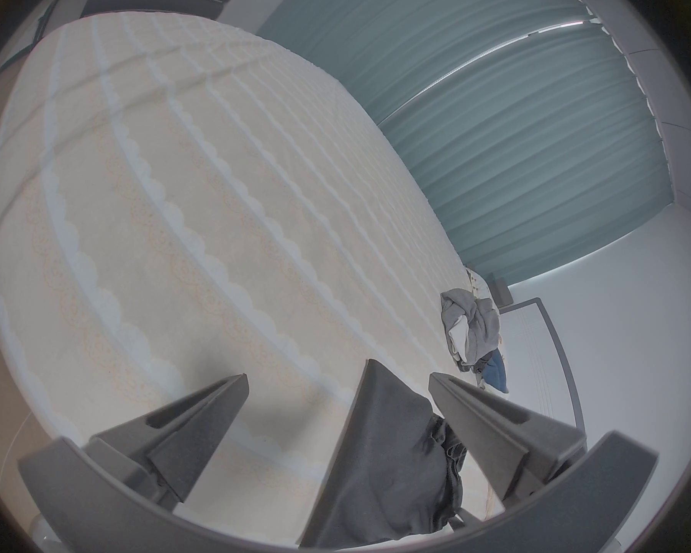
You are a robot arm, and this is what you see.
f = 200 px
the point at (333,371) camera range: 18.2 centimeters
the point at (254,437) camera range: 10.6 centimeters
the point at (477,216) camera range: 134.4 centimeters
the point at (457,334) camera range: 45.3 centimeters
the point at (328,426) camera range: 15.2 centimeters
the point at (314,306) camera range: 19.5 centimeters
